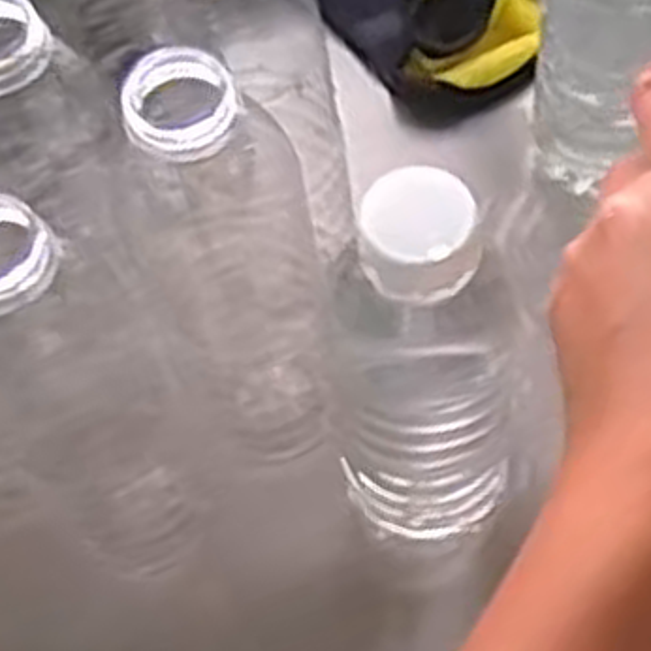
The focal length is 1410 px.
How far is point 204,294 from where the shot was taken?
0.554 m

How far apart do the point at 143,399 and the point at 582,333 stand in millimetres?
204

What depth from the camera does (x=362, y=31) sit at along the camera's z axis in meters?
0.651

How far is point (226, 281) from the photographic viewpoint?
0.556m

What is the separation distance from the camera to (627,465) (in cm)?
36.2

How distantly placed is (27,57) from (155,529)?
0.200 meters

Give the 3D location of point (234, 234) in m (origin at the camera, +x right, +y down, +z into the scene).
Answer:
(-0.034, -0.035, 0.552)

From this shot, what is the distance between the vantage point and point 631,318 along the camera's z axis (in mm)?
390

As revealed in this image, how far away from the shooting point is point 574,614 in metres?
0.344

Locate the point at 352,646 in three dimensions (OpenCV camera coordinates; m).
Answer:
(0.010, 0.124, 0.538)

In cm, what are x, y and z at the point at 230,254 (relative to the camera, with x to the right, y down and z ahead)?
(-3.6, -2.7, 55.4)

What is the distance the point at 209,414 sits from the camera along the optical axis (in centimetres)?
55.9

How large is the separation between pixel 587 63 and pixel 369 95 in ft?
0.400

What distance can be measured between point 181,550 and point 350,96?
0.743 feet

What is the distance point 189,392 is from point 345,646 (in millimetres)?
116

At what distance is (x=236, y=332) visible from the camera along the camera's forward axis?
1.832 ft

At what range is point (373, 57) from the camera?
65.3 centimetres
